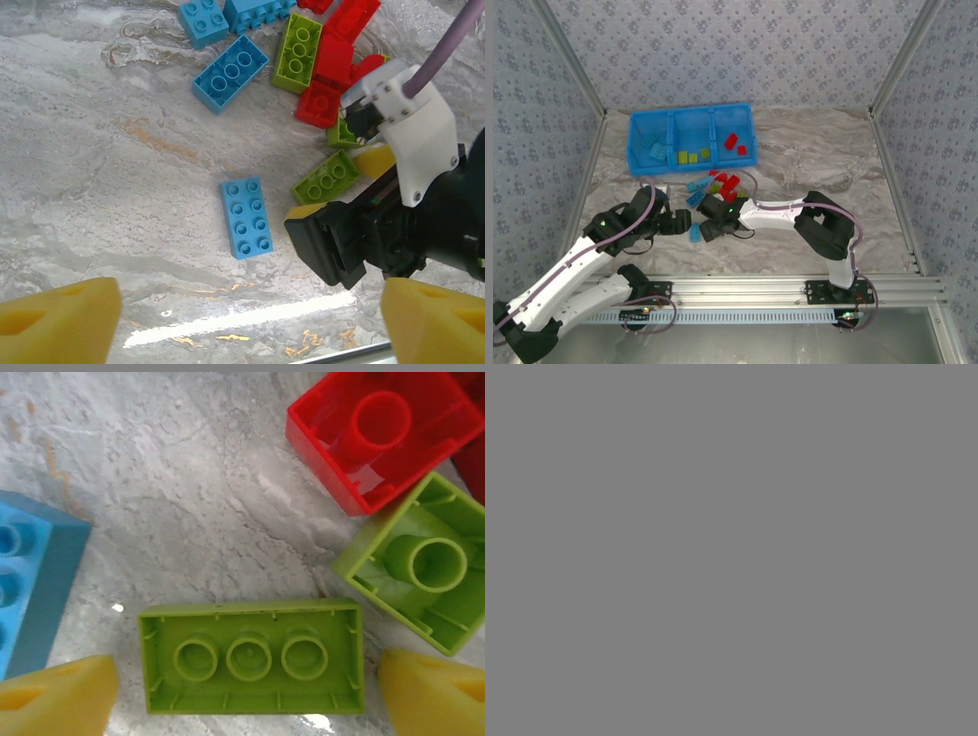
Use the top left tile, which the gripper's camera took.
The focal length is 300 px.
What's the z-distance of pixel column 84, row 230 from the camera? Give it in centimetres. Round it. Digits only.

23

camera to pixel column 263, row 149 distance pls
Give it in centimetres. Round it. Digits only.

27

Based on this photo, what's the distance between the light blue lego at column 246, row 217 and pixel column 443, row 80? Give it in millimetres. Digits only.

279

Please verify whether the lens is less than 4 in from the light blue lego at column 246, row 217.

Nope.

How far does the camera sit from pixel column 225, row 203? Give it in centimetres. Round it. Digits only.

25

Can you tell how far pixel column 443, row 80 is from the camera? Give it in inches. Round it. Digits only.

13

